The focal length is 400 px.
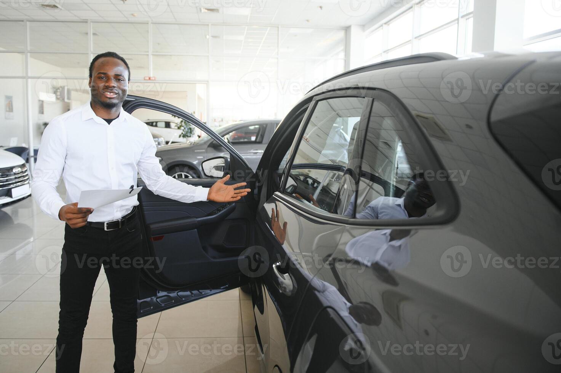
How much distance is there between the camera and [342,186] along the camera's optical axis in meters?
1.17

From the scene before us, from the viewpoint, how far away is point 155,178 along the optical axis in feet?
6.69

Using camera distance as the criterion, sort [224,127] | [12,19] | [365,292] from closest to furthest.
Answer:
[365,292], [224,127], [12,19]

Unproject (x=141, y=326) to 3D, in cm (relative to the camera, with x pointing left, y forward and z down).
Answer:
(94, 269, 94)

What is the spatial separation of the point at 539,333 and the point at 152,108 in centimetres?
197

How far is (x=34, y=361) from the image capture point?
223 centimetres

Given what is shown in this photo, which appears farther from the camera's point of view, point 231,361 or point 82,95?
point 82,95

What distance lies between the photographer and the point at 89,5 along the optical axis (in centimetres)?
931

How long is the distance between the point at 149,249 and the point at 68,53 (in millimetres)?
10637

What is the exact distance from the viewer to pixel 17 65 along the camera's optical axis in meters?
10.6

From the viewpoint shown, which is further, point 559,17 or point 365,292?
point 559,17

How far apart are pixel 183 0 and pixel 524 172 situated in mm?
9568

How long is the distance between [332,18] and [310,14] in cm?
69

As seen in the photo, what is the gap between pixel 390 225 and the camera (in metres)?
0.84

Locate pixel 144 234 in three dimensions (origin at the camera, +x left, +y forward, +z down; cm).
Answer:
(74, 218, 26)

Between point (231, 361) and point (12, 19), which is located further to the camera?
point (12, 19)

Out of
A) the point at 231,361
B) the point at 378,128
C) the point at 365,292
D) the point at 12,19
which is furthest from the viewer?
the point at 12,19

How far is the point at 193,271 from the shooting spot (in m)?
2.24

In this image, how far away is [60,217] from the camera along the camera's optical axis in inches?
61.2

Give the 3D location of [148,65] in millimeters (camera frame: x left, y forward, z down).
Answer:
(3651, 11031, -3351)

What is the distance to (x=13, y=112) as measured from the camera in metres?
10.7

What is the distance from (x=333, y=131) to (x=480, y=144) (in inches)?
29.0

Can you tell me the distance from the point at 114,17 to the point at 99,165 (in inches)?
401
